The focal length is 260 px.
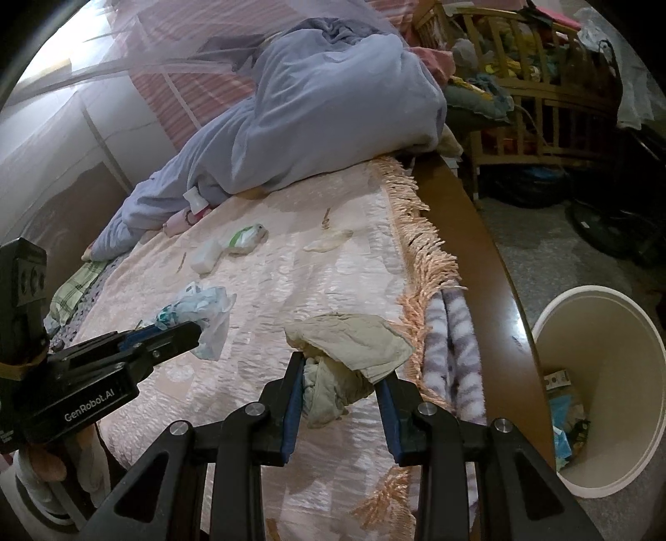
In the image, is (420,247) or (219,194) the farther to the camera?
(219,194)

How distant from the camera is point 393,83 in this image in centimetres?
24.2

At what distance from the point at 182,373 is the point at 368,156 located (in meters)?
0.387

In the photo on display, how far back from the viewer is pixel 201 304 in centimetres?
14.8

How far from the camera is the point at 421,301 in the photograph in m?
0.182

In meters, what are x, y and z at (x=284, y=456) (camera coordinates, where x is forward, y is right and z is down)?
(0.065, -0.015, 0.048)

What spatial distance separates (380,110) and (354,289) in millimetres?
240

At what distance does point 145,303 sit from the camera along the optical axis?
18.15 inches

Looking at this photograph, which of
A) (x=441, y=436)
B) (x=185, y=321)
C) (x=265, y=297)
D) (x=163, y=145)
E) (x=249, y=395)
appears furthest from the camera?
(x=163, y=145)

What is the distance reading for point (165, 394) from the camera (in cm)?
25.0

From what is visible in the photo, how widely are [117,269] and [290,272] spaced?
0.832 m

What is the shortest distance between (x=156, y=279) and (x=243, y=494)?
2.037 ft

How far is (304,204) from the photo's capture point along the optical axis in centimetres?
39.1

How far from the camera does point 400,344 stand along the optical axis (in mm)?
106

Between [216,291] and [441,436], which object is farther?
[216,291]

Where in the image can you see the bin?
(599,375)

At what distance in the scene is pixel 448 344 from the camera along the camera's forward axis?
0.514 ft

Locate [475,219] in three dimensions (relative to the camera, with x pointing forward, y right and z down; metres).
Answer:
(0.248, 0.157, -0.085)
